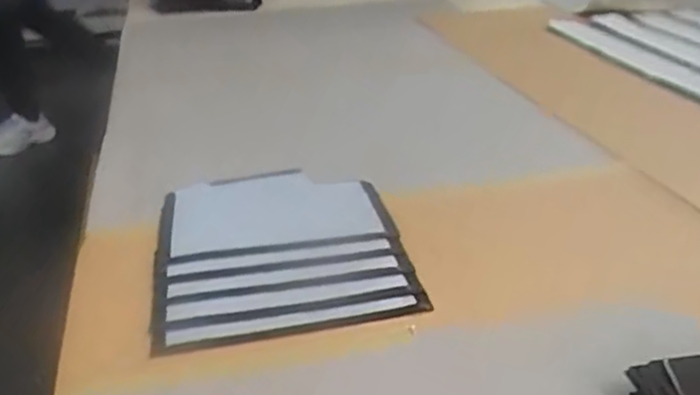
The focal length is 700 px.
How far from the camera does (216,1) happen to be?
3.920 feet

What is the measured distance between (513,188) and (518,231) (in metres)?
0.070

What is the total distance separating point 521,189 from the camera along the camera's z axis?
0.760 meters

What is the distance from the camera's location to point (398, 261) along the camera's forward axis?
481 mm

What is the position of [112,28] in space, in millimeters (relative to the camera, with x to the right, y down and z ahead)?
(-715, -509, 2117)

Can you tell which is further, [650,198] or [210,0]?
[210,0]

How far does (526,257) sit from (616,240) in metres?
0.150

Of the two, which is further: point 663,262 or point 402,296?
point 663,262

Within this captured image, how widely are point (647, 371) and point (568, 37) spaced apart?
0.628 metres

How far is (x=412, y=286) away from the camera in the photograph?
0.456 metres

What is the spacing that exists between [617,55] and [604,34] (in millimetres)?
32

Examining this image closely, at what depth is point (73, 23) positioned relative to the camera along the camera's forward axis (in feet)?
7.264

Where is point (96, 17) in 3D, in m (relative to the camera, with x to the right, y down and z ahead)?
(-0.788, -0.559, 2.188)

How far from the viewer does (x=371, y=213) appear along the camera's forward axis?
56.7cm

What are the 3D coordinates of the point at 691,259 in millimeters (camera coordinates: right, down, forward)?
(332, 60, 684)

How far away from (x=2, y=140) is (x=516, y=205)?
7.148ft

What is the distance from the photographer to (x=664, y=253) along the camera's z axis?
2.235 ft

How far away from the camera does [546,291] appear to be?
0.854 m

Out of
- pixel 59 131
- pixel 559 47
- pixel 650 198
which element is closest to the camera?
pixel 650 198

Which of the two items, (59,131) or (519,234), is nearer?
(519,234)

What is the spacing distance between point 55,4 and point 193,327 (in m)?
2.181

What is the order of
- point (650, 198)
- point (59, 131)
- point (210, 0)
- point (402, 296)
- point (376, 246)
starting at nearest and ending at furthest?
point (402, 296) < point (376, 246) < point (650, 198) < point (210, 0) < point (59, 131)

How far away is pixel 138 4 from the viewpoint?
47.65 inches
